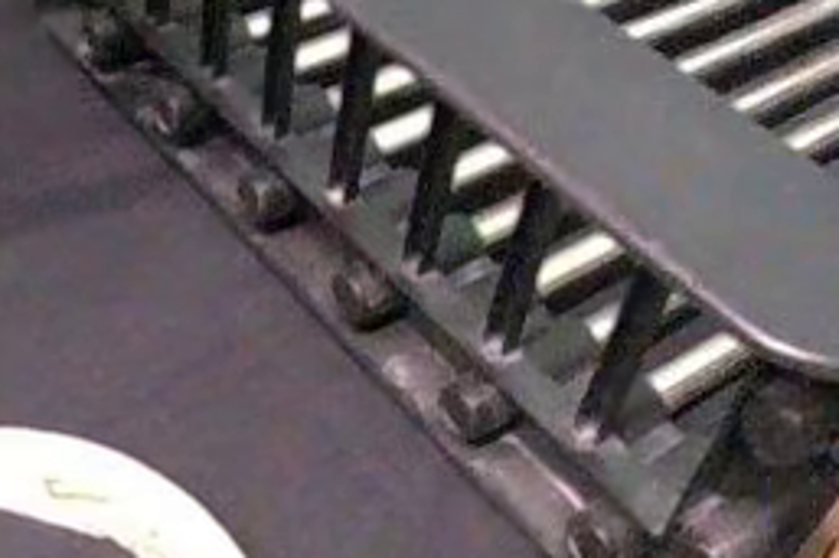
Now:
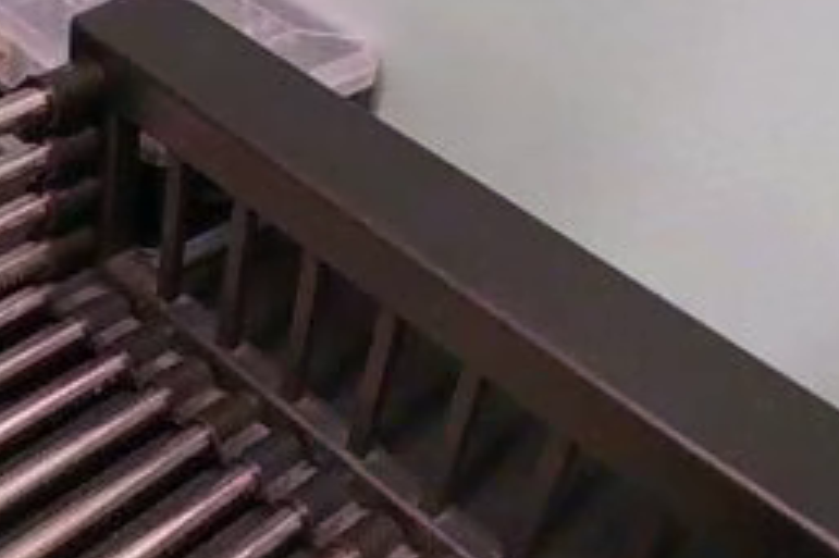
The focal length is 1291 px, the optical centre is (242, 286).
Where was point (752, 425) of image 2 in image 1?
out of view
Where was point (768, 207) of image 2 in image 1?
out of view
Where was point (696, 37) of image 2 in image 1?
out of view
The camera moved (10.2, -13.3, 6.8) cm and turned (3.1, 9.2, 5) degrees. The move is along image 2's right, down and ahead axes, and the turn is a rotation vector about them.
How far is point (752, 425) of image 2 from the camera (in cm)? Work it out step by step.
Same point in image 1: out of view, so can't triangulate
Depth: about 22.7 cm
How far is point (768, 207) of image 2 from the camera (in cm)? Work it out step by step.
Same point in image 1: out of view, so can't triangulate
Depth: about 30.9 cm
